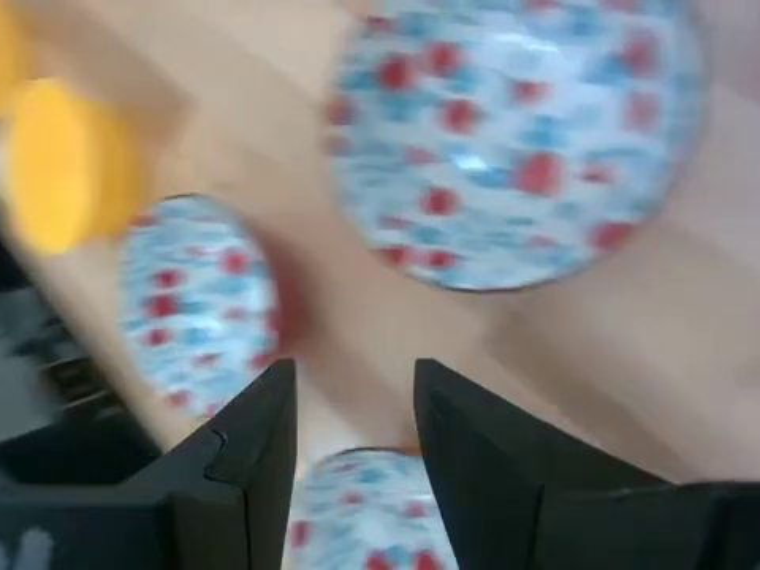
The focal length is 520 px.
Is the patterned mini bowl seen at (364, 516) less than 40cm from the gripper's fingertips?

Yes

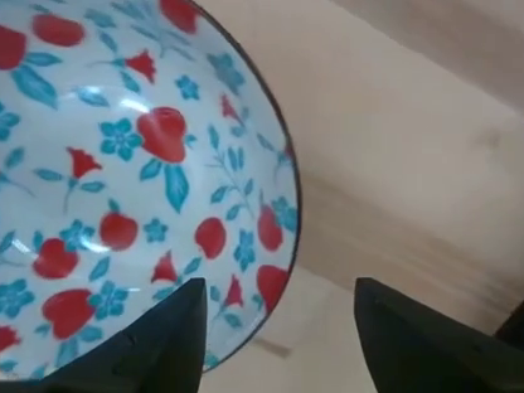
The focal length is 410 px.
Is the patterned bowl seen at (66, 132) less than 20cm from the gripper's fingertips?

Yes

